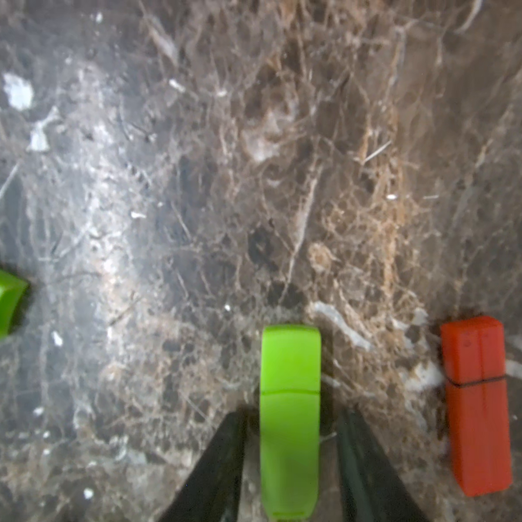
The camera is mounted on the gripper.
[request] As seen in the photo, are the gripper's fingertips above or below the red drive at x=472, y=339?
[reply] below
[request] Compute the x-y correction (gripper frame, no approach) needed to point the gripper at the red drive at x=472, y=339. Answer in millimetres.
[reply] 54 millimetres right, 27 millimetres up
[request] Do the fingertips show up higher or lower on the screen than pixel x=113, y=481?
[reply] higher
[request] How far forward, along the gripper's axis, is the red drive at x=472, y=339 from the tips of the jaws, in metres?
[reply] 0.008 metres
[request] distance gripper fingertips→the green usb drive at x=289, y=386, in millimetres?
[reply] 17 millimetres
